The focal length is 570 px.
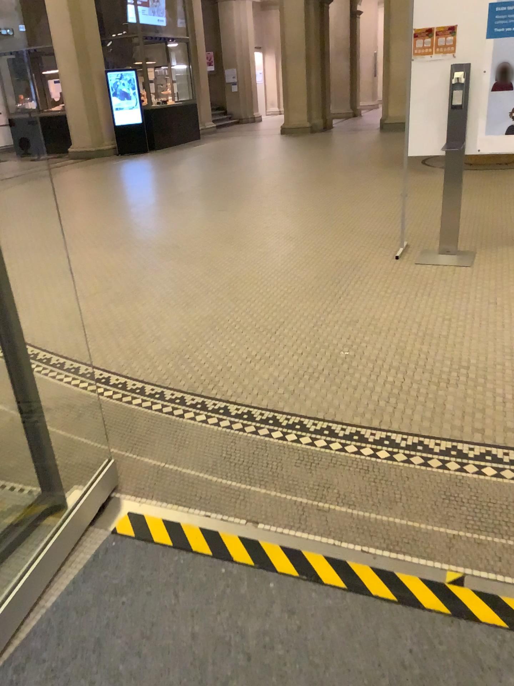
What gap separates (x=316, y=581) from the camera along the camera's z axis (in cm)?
167

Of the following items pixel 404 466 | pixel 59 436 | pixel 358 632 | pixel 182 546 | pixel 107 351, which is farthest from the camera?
pixel 107 351

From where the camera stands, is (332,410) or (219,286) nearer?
(332,410)

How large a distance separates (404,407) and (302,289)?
1.63 metres

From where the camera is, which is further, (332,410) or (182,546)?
(332,410)

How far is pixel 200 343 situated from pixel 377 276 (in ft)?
5.06

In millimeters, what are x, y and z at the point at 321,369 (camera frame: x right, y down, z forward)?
(327, 171, 2832)

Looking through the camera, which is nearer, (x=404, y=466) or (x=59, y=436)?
(x=404, y=466)

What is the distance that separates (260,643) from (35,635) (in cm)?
62

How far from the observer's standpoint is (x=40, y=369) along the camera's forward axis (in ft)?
10.2

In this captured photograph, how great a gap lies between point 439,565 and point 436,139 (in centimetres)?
335

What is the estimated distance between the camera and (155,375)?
2.91 m

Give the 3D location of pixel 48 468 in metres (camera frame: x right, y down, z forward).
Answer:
(-0.75, 0.48, 2.04)

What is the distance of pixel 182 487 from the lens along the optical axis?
2078 millimetres

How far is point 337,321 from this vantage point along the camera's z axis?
3.37 metres

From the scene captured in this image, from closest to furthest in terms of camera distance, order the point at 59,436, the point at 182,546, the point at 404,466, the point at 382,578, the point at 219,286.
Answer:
the point at 382,578
the point at 182,546
the point at 404,466
the point at 59,436
the point at 219,286

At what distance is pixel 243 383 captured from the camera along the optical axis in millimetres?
2770

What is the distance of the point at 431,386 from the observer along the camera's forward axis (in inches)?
103

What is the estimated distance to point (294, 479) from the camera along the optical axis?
2074 mm

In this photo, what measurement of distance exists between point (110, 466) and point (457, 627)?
126 cm

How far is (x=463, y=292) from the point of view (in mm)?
3672

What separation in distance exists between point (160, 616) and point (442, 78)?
389cm

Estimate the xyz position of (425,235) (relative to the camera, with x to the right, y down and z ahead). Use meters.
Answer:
(1.45, -0.85, 4.83)
